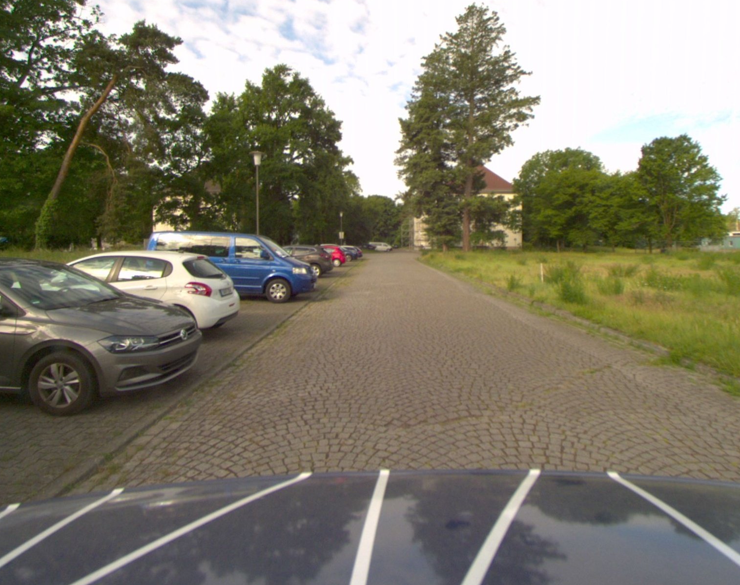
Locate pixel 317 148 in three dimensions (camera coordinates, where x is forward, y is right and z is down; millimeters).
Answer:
(61071, -7214, -20248)

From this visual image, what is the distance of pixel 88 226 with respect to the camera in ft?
214

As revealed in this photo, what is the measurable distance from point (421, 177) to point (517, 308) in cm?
4184

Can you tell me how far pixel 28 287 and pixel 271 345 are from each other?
3717 mm

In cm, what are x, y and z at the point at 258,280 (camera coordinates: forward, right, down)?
(1236, -301, -36)

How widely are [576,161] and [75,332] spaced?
74.6 metres

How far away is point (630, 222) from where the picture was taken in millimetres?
41754

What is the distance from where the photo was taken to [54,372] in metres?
4.21

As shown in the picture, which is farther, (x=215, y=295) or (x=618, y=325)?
(x=618, y=325)

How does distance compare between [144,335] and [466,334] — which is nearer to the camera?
[144,335]

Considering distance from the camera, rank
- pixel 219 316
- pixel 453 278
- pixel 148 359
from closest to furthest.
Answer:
1. pixel 148 359
2. pixel 219 316
3. pixel 453 278

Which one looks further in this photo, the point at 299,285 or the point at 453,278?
the point at 453,278

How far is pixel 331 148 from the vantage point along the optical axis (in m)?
65.6

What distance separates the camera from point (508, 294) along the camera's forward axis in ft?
46.3

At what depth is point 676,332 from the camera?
7.23 metres

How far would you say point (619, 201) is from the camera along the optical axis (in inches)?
1779

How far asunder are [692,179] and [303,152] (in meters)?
47.0

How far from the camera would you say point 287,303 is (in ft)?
40.8

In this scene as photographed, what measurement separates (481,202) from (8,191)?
41.4 meters

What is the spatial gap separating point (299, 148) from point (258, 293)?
49331mm

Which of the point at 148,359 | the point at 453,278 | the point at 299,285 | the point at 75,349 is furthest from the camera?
the point at 453,278

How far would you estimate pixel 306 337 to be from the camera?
8503 mm

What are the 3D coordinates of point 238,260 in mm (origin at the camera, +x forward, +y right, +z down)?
(12888, -3716, -937)
